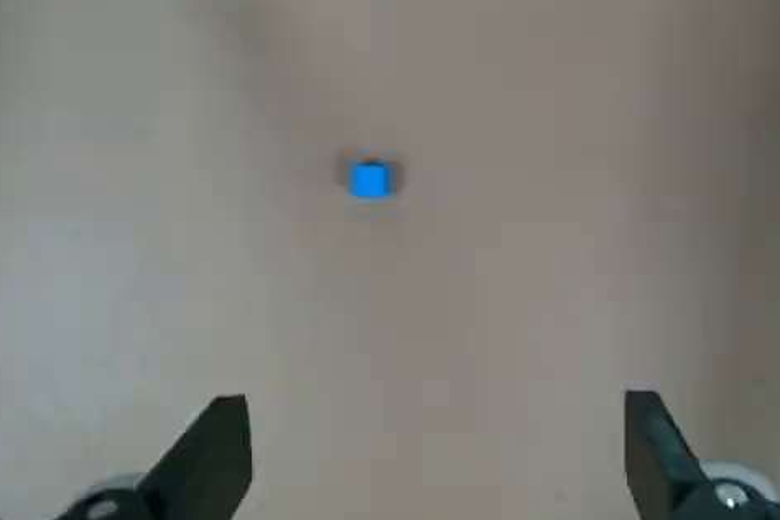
need to line up on the small blue cube, how much each way
In inches, please. Leave out the unit. Positive means left and down.
+2.5, -0.8
In gripper-forward terms, how far away is the small blue cube from the tips? In inches, please. Leave out the unit.
10.5
